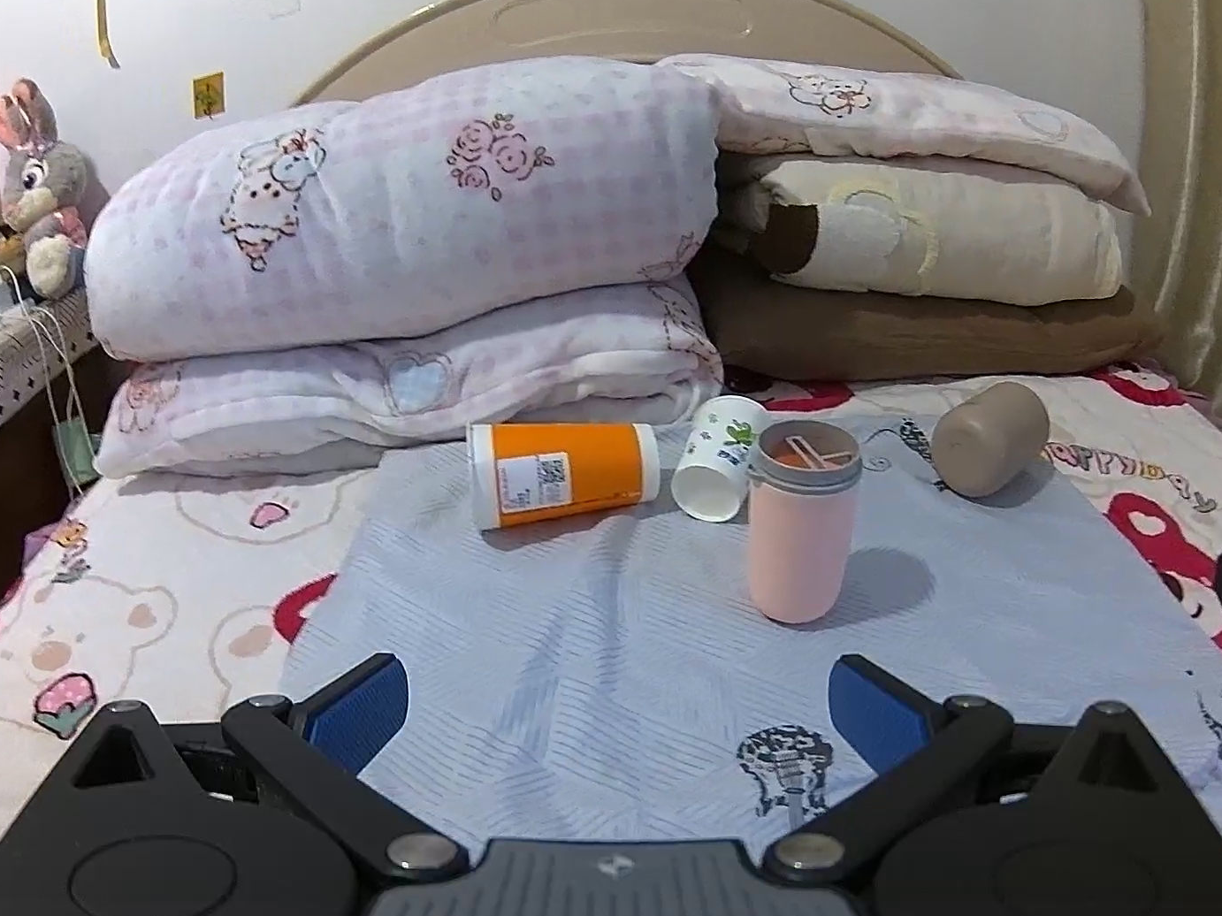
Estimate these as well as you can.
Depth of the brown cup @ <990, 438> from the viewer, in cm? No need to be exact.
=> 46 centimeters
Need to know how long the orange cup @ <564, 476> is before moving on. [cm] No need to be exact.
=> 14 centimeters
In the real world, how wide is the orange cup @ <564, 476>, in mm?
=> 70 millimeters
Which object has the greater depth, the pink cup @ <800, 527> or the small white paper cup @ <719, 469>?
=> The small white paper cup
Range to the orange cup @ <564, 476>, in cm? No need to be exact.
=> 47 centimeters
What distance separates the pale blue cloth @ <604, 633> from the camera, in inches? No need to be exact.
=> 16 inches
